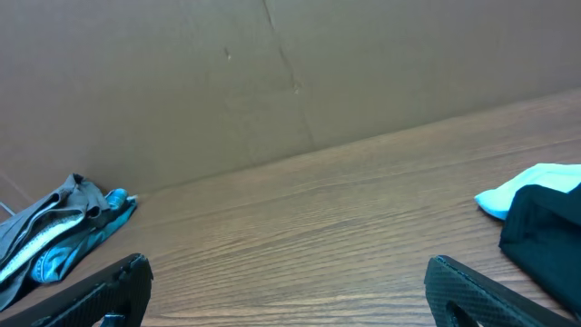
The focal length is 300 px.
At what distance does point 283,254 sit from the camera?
15.33 inches

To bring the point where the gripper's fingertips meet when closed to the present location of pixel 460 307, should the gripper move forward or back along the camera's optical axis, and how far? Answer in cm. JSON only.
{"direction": "back", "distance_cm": 1.7}

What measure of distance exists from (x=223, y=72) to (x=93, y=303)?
578 mm

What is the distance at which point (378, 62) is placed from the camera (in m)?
0.560

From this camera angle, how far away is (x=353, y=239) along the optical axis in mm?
372

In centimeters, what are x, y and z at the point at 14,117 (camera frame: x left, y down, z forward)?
(65.5, -10.7, 69.8)

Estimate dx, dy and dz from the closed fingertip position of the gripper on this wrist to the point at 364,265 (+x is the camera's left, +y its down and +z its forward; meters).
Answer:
(-0.086, 0.081, 0.236)

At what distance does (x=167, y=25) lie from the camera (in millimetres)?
564

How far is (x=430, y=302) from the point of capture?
0.305 ft

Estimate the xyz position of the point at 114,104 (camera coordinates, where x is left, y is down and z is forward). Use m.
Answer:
(0.387, -0.131, 0.655)

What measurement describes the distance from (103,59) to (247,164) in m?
0.374

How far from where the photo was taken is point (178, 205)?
0.635 metres

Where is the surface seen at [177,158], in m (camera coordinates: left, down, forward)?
(0.265, -0.009, 0.707)

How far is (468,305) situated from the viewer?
0.074 meters

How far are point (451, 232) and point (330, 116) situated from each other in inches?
13.84

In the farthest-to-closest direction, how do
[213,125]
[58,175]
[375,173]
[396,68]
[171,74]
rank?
[58,175] → [213,125] → [171,74] → [396,68] → [375,173]

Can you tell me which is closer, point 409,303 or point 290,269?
point 409,303

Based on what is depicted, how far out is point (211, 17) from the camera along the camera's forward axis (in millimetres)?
550

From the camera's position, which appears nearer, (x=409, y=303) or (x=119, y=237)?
(x=409, y=303)

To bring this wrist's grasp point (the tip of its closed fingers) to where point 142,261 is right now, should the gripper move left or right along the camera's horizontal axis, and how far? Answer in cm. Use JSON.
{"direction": "left", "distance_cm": 4.5}

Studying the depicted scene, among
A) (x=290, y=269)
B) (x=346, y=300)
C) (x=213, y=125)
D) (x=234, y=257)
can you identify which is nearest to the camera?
(x=346, y=300)

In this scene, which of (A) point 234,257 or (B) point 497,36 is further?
(B) point 497,36

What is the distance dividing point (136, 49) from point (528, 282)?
0.701 metres

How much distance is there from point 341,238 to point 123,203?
1.720ft

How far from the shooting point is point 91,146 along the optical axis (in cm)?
71.6

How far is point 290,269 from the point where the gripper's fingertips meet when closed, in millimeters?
284

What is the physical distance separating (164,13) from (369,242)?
0.540 metres
